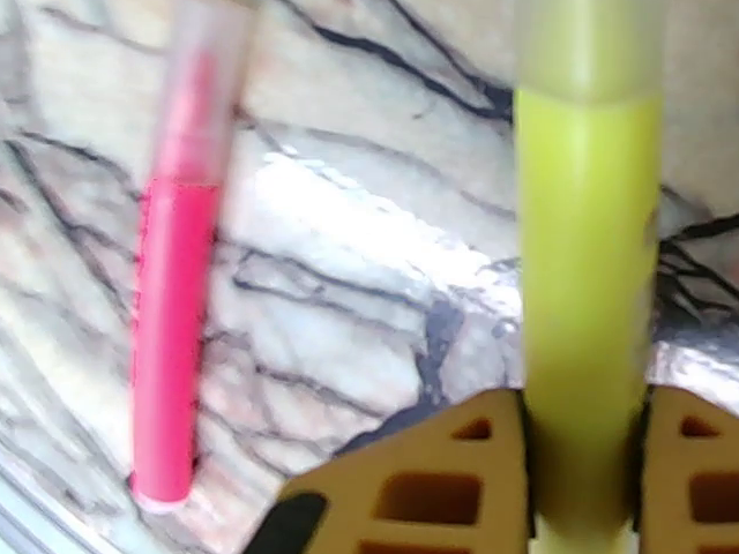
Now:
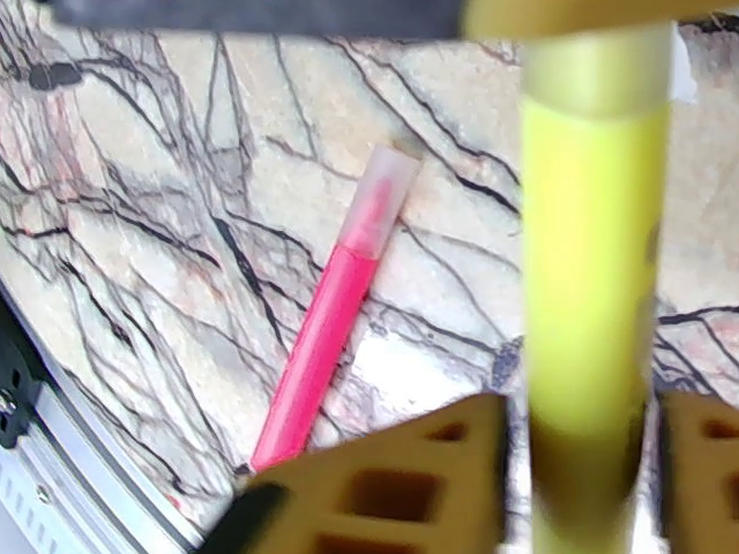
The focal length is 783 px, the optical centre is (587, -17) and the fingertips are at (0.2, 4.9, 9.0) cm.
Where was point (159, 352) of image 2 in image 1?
out of view
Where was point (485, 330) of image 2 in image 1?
[402, 275]
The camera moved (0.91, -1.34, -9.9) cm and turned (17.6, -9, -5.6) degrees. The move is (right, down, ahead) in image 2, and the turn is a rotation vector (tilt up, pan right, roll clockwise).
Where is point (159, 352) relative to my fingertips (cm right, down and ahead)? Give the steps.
Same point in image 1: out of view, so can't triangulate
Depth by eye ≈ 24.3 cm
Right of the camera ≈ -16.9 cm
Down from the camera ≈ 14.6 cm
From the fingertips = (right, down, depth) - fingertips = (-16.9, 14.6, 24.3) - (0.2, 4.9, 9.0) = (-17.1, 9.7, 15.3) cm
Between the fingers? no
